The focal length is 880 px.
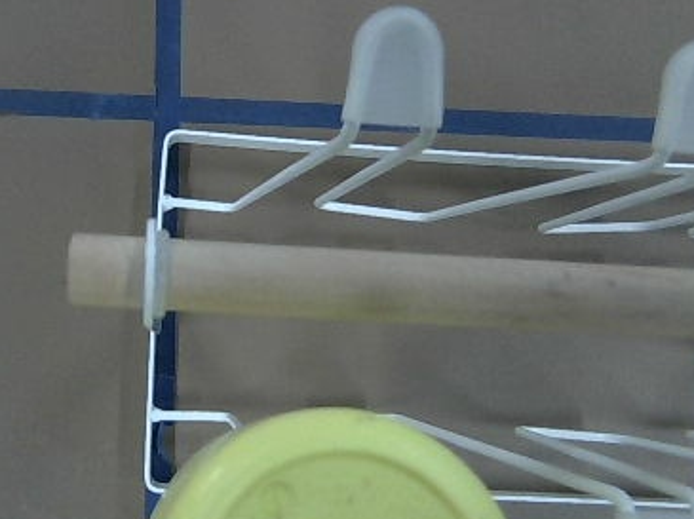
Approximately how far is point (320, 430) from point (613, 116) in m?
0.261

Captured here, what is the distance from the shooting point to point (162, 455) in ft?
1.047

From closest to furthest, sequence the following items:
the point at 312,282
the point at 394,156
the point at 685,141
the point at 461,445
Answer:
the point at 312,282 < the point at 685,141 < the point at 394,156 < the point at 461,445

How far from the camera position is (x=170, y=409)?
0.320 metres

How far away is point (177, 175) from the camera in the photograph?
0.331 m

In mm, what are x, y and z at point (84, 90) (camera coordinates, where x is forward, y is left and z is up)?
(329, 99, 64)

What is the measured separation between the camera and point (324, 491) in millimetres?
140

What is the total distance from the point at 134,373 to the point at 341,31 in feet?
0.507

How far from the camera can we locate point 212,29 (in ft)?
1.115

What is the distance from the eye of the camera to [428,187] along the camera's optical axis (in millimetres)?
348

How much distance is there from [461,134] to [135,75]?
0.128 meters

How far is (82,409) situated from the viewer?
31.7cm

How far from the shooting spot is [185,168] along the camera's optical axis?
13.07 inches

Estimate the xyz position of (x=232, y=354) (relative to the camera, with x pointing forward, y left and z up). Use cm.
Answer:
(32.9, 4.3, -3.6)

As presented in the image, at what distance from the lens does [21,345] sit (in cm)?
31.5

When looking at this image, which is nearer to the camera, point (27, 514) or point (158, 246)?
point (158, 246)

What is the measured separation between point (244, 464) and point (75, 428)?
0.647ft

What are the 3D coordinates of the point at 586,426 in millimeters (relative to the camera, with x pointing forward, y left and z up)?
(350, -91, -64)

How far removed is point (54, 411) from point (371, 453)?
0.207 meters

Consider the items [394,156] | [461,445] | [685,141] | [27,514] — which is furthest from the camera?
[461,445]

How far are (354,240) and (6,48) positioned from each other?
0.495 ft

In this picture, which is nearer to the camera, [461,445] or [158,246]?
[158,246]

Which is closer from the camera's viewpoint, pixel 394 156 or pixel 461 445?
pixel 394 156
